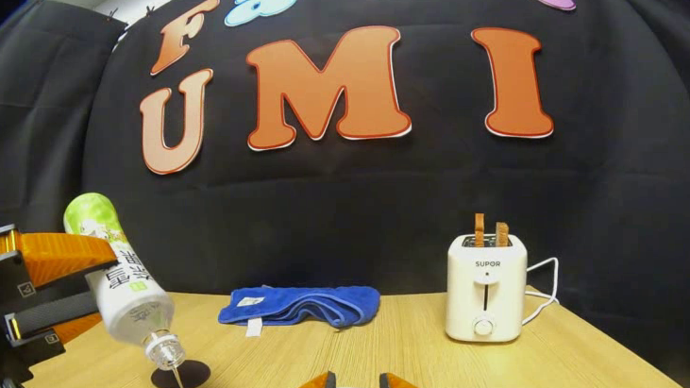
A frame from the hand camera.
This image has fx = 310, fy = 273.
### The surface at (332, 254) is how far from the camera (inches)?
28 inches, roughly.

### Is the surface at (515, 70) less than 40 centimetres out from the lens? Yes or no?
no

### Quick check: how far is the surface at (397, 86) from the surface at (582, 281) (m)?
About 0.68 metres, straight-line.

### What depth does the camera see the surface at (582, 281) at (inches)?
Somewhere near 23 inches.

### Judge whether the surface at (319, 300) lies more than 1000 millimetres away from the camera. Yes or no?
no

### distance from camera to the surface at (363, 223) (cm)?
68 centimetres, roughly.

